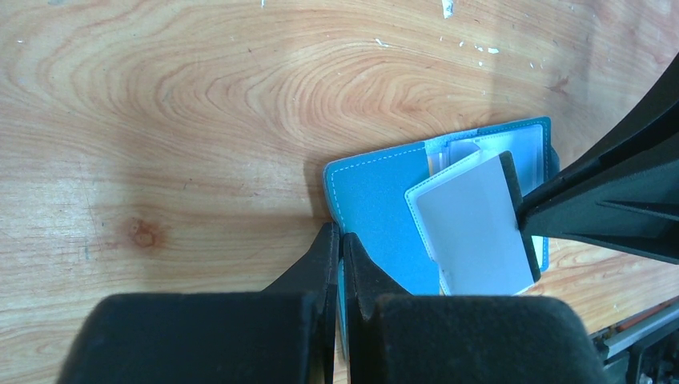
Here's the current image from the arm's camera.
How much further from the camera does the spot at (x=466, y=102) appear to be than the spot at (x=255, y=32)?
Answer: About 6.2 cm.
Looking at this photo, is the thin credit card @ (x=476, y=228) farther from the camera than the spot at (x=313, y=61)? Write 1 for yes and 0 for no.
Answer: 1
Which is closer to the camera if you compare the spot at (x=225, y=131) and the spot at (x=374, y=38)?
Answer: Closer: the spot at (x=225, y=131)
